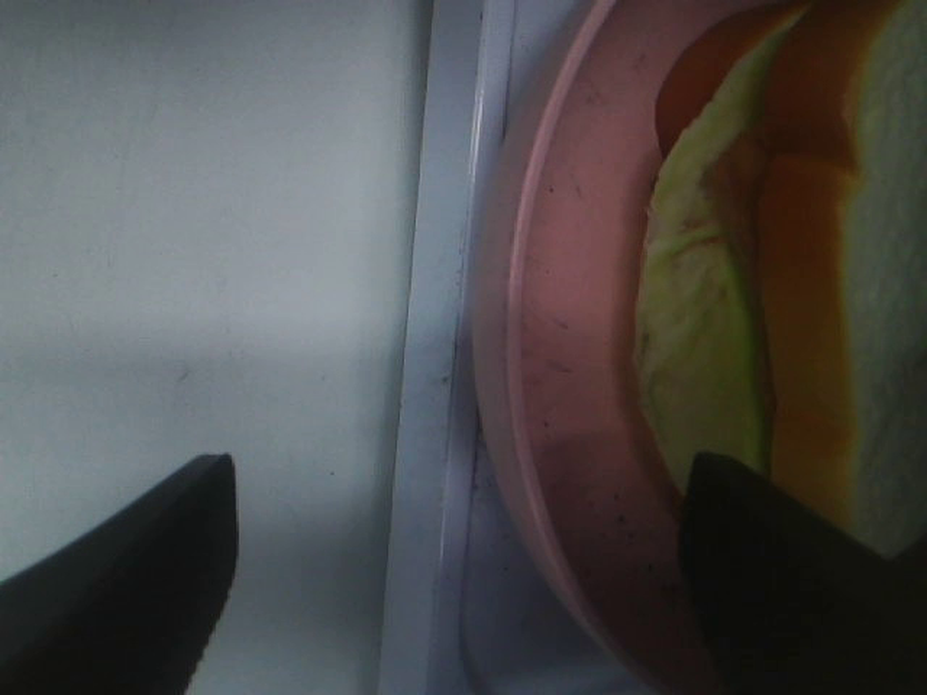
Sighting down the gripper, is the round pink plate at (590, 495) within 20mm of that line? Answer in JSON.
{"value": false}
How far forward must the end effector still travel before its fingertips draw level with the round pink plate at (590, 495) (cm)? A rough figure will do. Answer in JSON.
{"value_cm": 5}
